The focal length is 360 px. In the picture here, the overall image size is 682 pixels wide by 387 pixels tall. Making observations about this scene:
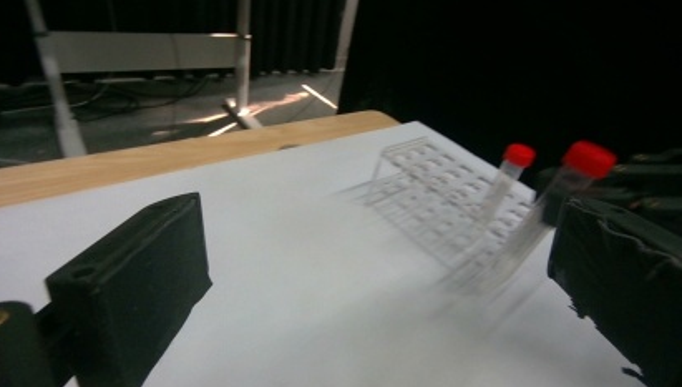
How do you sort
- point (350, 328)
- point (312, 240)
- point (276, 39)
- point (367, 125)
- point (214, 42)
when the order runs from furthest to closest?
point (276, 39), point (214, 42), point (367, 125), point (312, 240), point (350, 328)

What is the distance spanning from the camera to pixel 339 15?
7.939 ft

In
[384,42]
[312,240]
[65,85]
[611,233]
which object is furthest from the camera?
[65,85]

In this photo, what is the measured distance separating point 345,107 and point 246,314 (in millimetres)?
1444

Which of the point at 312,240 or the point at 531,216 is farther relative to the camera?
the point at 312,240

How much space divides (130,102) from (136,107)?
0.196ft

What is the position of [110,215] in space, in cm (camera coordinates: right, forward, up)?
(-20.9, 32.7, -2.0)

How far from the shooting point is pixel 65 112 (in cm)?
138.4

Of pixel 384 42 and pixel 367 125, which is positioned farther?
pixel 384 42

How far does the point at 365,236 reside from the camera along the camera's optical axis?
0.37 m

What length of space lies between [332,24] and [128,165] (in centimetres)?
230.7

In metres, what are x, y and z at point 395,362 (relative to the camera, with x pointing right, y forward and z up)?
(0.040, 0.263, -0.124)

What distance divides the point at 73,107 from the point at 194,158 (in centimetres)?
156.1

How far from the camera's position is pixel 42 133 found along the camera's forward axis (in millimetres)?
1433

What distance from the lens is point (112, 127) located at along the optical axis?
154.6cm

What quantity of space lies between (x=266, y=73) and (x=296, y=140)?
6.527 feet

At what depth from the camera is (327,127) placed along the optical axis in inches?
23.70

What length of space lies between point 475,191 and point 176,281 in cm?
32.2

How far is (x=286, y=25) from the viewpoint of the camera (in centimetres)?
223.2

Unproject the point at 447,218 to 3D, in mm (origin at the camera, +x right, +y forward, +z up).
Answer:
(124, 419, -29)

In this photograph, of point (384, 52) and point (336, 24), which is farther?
point (336, 24)

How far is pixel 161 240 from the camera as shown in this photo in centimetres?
7.0

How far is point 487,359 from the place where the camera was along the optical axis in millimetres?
280
